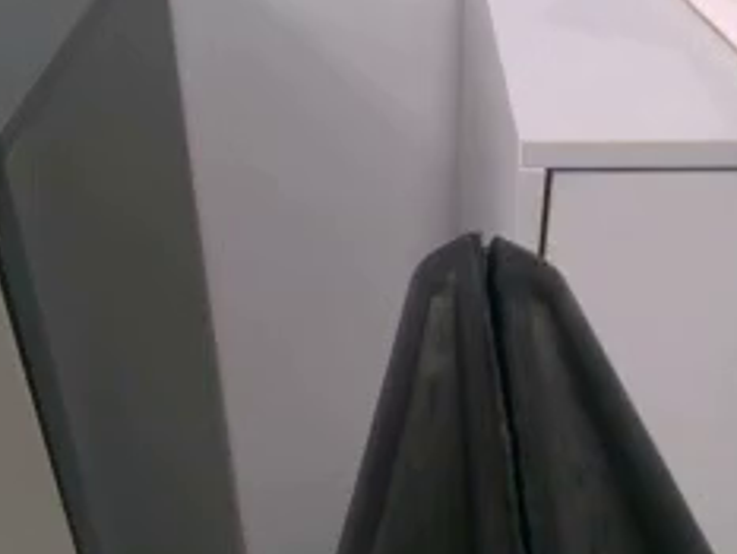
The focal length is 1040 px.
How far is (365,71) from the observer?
0.708m

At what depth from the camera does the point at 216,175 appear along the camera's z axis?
0.755 m

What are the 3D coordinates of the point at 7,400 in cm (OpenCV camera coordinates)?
(-15.5, 5.3, 44.6)

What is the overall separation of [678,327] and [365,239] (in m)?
0.386

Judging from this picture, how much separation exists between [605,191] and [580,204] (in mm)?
10

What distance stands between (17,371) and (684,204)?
27.9 centimetres

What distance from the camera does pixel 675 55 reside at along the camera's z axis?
1.462 ft

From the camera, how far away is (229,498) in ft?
2.943

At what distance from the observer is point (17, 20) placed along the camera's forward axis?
0.475m

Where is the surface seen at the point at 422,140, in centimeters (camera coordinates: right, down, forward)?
(3.8, -9.6, 73.9)

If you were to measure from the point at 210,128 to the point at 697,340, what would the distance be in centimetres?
41.0

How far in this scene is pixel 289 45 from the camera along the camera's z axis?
2.291 ft

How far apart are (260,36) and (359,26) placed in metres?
0.065

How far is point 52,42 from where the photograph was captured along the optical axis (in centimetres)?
45.2

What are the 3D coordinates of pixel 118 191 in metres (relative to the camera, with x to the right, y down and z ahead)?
(-0.129, -0.043, 0.539)

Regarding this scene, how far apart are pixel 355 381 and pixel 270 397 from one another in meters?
0.075

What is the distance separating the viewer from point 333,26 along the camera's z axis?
0.691 meters

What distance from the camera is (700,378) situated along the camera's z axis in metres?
0.447
